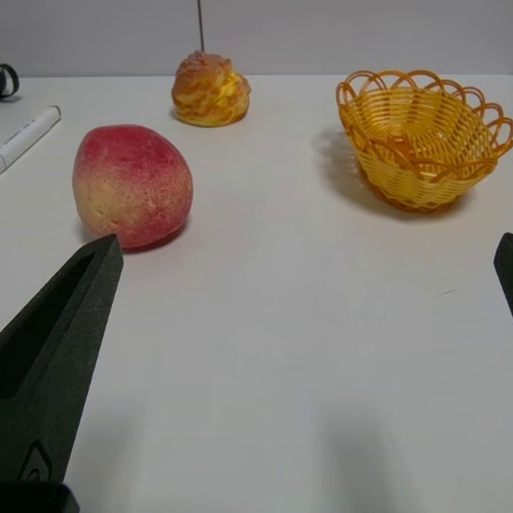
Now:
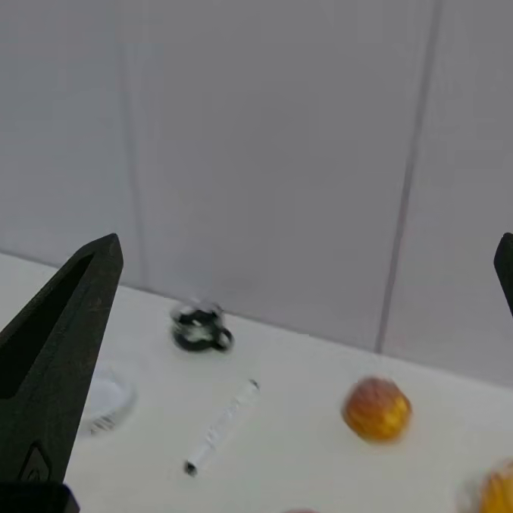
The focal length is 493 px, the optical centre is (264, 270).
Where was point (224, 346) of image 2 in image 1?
[7, 94]
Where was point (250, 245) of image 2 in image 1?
out of view
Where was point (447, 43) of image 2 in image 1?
out of view
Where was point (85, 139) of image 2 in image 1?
out of view
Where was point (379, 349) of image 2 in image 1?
hidden
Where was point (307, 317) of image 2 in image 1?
[110, 48]
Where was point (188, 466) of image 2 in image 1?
out of view
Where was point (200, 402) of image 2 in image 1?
out of view
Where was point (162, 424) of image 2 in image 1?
out of view
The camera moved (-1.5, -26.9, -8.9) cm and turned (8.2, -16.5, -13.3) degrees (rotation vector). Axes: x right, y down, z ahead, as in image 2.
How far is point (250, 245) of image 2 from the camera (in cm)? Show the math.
In image 1: out of view, so can't triangulate
Estimated depth ≈ 72.3 cm
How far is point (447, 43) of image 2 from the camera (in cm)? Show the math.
In image 1: out of view, so can't triangulate
Estimated depth ≈ 50.4 cm
